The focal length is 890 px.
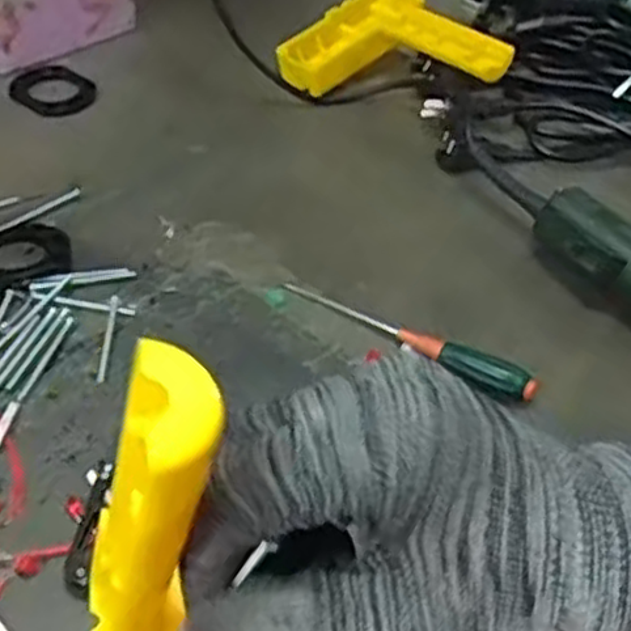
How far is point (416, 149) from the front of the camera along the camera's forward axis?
0.603 metres

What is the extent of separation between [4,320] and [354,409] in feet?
1.000

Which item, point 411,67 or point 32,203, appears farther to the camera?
point 411,67

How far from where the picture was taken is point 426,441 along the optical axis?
0.202 metres

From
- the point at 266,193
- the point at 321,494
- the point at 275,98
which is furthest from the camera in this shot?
the point at 275,98

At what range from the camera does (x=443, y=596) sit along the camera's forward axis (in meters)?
0.205

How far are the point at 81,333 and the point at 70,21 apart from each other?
0.980ft

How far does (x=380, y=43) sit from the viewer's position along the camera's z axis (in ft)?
2.149

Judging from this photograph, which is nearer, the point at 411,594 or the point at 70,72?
the point at 411,594

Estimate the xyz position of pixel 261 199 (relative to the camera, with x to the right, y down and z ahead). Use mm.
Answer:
(-34, -73, 559)

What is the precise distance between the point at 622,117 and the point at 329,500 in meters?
0.525

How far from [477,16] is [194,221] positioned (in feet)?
1.115

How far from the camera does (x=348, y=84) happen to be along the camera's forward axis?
2.227ft

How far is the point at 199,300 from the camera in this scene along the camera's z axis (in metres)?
0.486

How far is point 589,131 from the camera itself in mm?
633

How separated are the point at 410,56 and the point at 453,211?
15.2 cm

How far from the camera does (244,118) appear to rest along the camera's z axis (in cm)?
61.0

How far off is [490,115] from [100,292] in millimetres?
308

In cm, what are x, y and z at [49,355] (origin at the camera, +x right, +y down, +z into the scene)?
(-13.5, 2.0, 44.8)

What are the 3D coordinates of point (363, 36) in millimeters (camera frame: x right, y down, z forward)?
(35, -206, 652)

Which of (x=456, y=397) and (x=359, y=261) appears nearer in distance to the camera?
(x=456, y=397)

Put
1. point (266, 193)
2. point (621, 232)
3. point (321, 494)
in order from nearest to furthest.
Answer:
point (321, 494)
point (621, 232)
point (266, 193)

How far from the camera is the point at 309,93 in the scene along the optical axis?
25.10 inches
